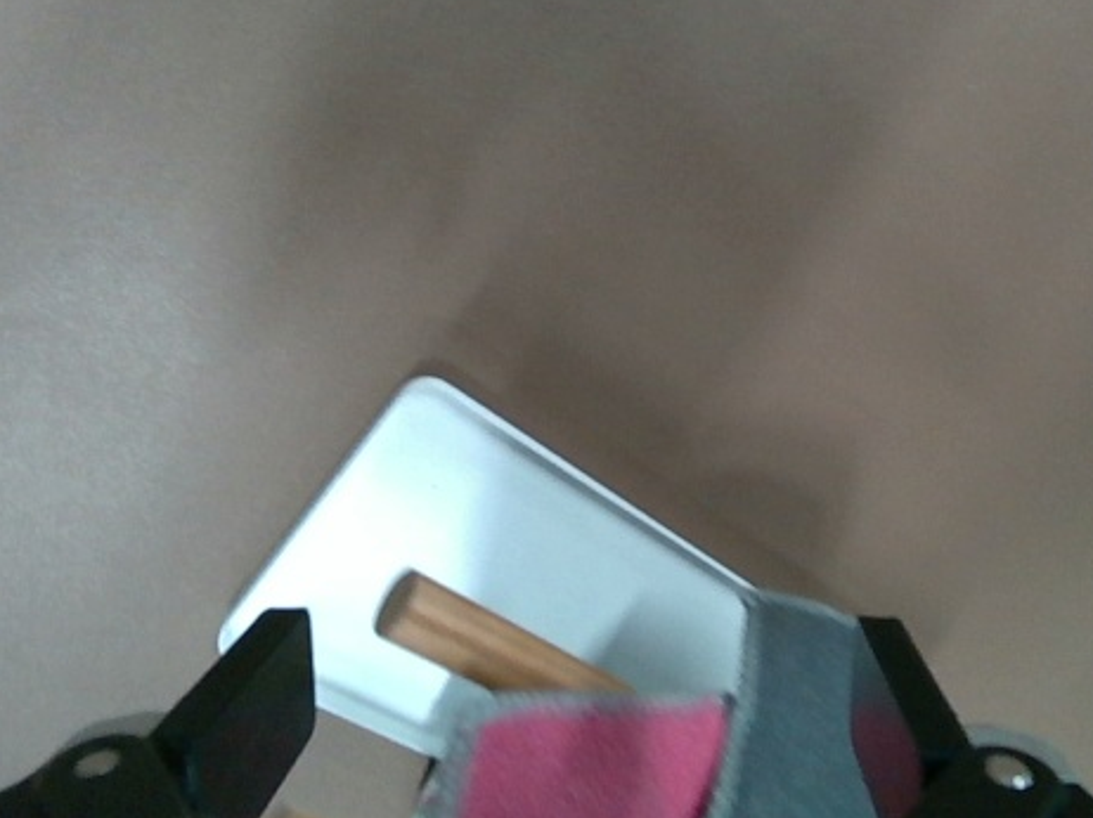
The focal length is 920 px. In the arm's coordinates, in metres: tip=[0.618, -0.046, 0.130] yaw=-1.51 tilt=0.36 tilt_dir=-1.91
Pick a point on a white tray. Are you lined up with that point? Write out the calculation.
White tray: pixel (443, 495)
Spot straight below the gripper: (474, 437)
Offset right in the image ≈ -0.010 m
Offset up in the image ≈ -0.018 m
Image right, in the arm's axes = (cos(yaw), sin(yaw)) = (cos(-1.51), sin(-1.51)) = (0.061, -0.998)
Image up, in the arm's axes = (-sin(yaw), cos(yaw)) = (0.998, 0.061)
Move = offset right × image right + offset up × image up = -0.010 × (0.061, -0.998) + (-0.018) × (0.998, 0.061) = (-0.019, 0.009) m
New position = tip + move = (0.618, -0.046) + (-0.019, 0.009) = (0.599, -0.037) m
Distance to move = √((-0.019)² + 0.009²) = 0.021 m
Lined up (within 0.02 m)? 0.021 ≥ 0.02, so no
